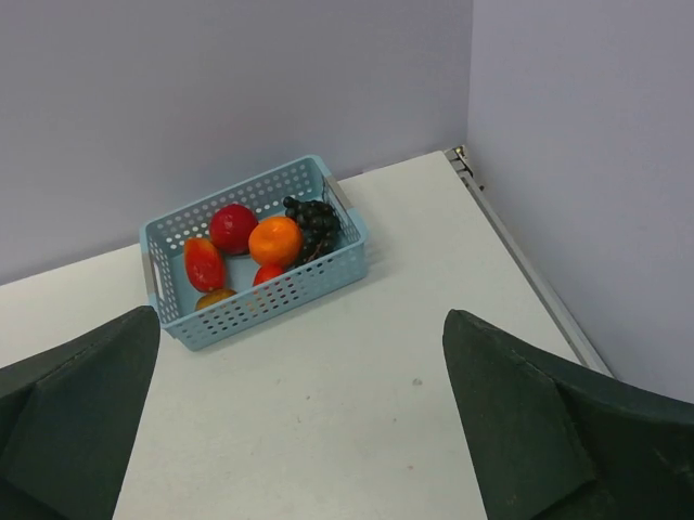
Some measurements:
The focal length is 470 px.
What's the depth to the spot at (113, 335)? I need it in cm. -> 11.0
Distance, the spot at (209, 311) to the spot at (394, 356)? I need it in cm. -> 23.7
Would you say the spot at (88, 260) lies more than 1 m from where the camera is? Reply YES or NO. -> NO
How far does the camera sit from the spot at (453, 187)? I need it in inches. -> 29.7
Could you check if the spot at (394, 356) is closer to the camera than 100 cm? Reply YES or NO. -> YES
